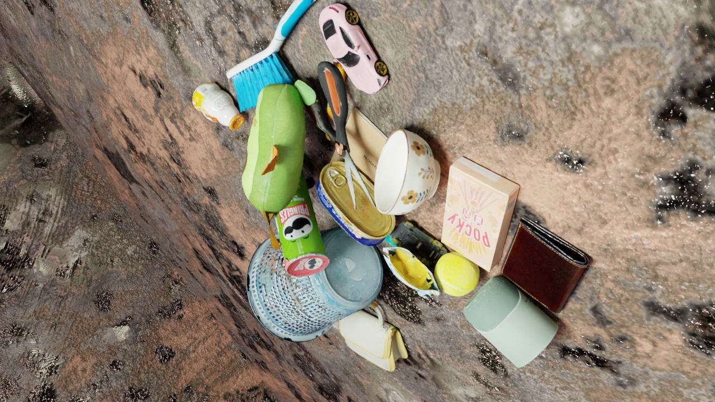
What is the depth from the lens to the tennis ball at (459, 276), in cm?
75.5
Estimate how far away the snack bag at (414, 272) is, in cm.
82.8
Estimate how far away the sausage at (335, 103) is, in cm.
75.5
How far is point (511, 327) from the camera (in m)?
0.688
